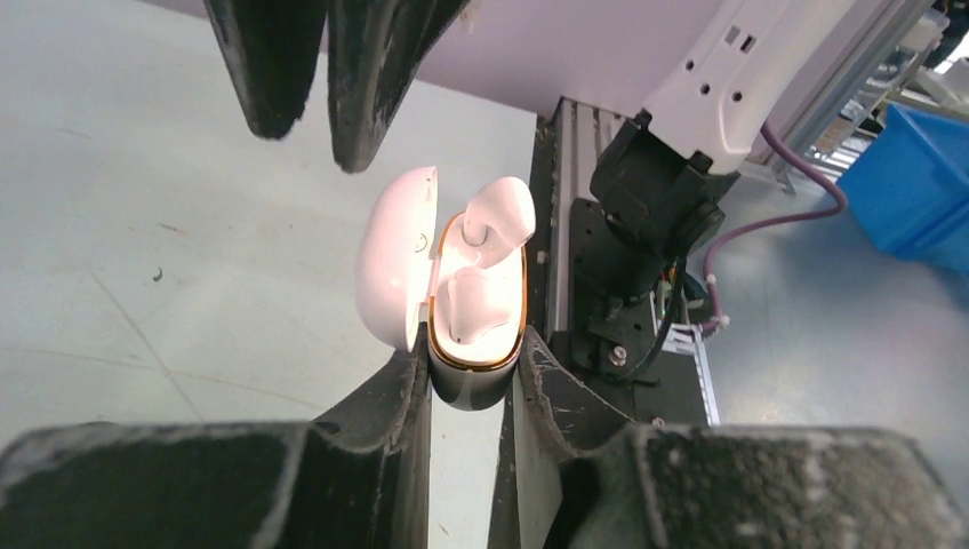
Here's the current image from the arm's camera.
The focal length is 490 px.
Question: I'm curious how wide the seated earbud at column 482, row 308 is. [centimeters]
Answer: about 1.5 cm

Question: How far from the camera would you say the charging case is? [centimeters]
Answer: about 10.2 cm

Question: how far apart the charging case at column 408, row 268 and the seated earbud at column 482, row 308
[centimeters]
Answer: about 1.9 cm

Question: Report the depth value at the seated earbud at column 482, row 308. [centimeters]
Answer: about 11.0 cm

